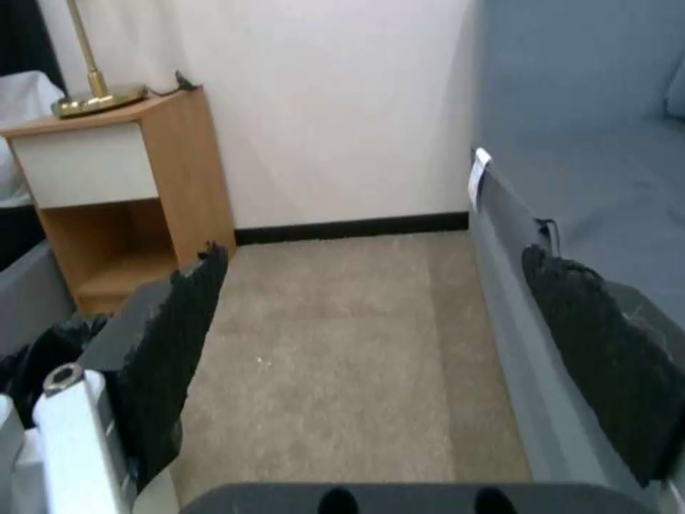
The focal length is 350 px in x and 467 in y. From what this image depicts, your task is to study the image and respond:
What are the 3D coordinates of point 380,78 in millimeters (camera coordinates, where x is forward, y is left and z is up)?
(1033, -110, 402)

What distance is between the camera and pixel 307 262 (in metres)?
1.146

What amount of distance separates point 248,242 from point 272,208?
14.0cm

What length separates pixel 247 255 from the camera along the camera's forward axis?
4.035 ft

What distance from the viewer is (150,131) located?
0.868 metres

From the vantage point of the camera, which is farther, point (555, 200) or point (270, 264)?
point (270, 264)

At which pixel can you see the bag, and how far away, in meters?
(43,349), 0.505 meters

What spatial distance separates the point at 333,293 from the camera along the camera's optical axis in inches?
39.52

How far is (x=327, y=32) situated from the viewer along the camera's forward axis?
3.308ft

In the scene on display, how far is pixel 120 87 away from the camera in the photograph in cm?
101.7

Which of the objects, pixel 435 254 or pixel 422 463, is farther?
pixel 435 254

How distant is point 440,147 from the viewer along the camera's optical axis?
1.078 meters

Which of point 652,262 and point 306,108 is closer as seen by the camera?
point 652,262

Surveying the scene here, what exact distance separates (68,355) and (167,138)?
0.548m

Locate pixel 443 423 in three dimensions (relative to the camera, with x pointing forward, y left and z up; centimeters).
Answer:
(65.6, -18.8, -23.2)

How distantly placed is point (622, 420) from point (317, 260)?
3.530 feet

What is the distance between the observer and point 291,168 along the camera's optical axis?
117.2cm

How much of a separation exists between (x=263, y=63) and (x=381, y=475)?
0.920 m
